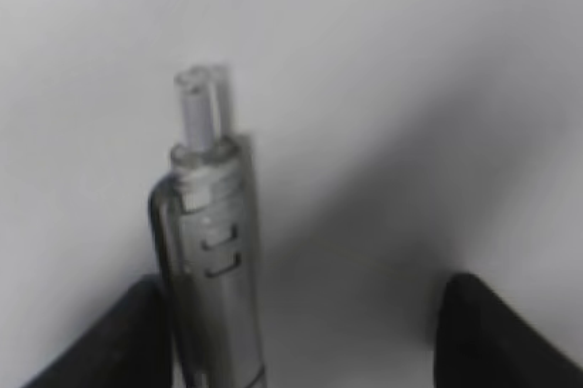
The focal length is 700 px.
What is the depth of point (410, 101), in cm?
10.4
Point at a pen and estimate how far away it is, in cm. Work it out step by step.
Position in the image: (219, 344)
Endpoints: (169, 318), (258, 308)
Size in the image = √((258 − 169)² + (318 − 308)²) = 90 px
True size ≈ 1.5 cm
Depth = focal length × true size ÷ size in the image = 700 × 1.5 ÷ 90 = 11.7 cm
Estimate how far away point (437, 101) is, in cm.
10.4
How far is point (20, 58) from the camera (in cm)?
10.2
